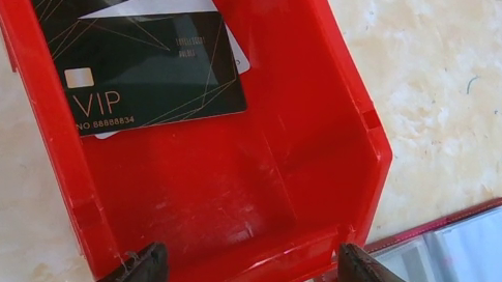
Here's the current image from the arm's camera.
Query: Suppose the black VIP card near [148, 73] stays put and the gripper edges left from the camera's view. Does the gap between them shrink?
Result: yes
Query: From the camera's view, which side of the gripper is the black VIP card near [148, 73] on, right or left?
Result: left
